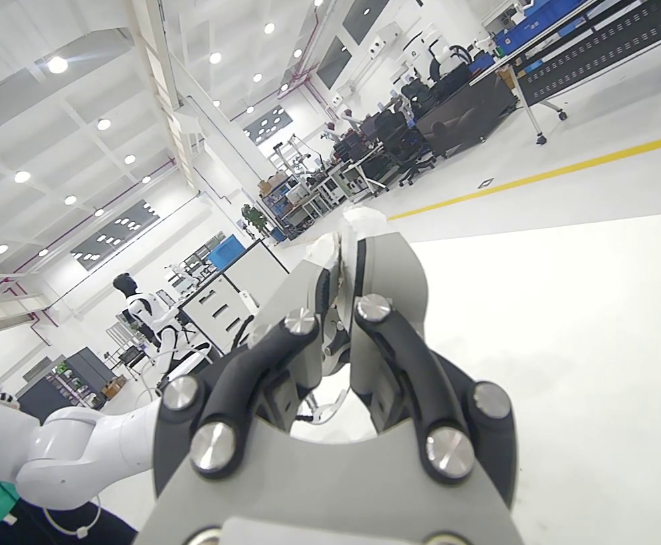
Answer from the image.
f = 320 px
> How far is the spot at (638, 259) from me, looking through this camera?
1.2 ft
> What's the camera depth reading for the spot at (595, 443)?
0.9 ft
> Which is closest to the camera between the spot at (474, 100) and the spot at (489, 194)?
The spot at (489, 194)
> How far does the camera sit from the spot at (201, 171)?
19.5 ft
> Is the camera more than 0.1 ft away from the spot at (480, 430)? Answer yes or no.
Yes
> I'd like the distance from the camera to the spot at (539, 83).
7.1 ft
